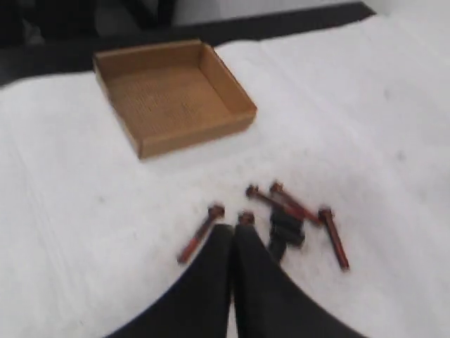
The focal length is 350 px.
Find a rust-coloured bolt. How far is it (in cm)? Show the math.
Position in the image: (216, 211)
Edge pixels: (177, 260), (221, 205)
Apparent size = sqrt((221 - 177)^2 + (260 - 205)^2) = 70 px
Physical size: about 7.7 cm
Distance from the camera = focal length * physical size / apparent size = 350 * 7.7 / 70 = 38.5 cm
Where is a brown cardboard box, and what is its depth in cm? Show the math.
Position in the image: (176, 98)
Edge pixels: (114, 107), (231, 75)
Apparent size = sqrt((231 - 114)^2 + (107 - 75)^2) = 121 px
Physical size: about 16.3 cm
Distance from the camera = focal length * physical size / apparent size = 350 * 16.3 / 121 = 47.1 cm
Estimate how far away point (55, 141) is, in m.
0.400
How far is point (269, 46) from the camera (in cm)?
64.9
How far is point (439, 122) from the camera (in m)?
0.616
